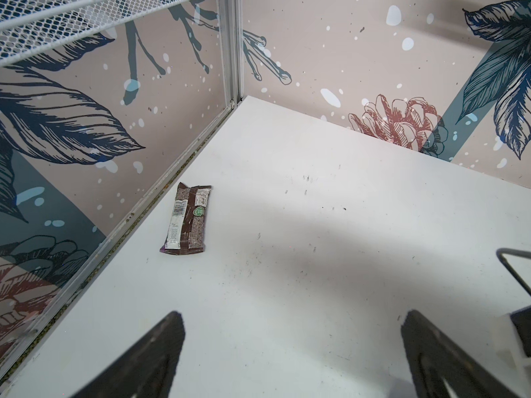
(1) How far off is the brown snack wrapper from whoever took this picture?
Solution: 13.9 inches
(2) Is the tool tip left of the brown snack wrapper?
Solution: No
